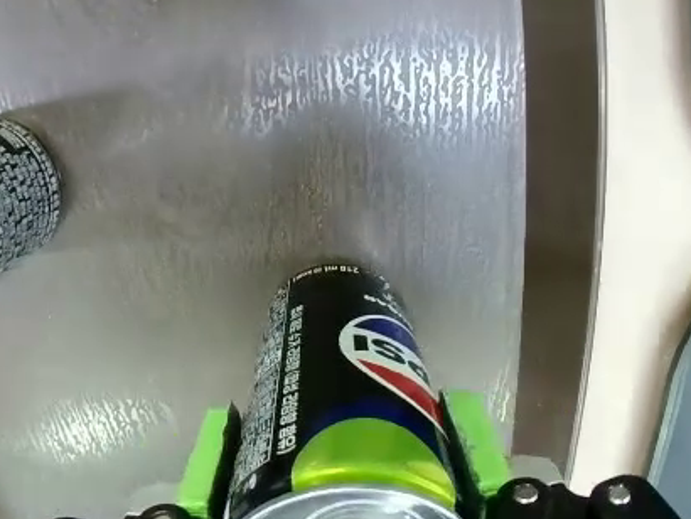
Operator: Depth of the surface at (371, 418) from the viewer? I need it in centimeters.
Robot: 11.6cm
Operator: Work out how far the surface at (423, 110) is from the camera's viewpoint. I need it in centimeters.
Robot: 19.5cm
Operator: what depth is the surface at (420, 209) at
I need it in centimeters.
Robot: 20.6cm
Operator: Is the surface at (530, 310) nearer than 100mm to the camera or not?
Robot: no
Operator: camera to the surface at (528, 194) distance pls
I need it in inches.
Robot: 8.1in
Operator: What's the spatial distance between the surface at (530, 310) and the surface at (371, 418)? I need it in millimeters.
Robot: 122mm
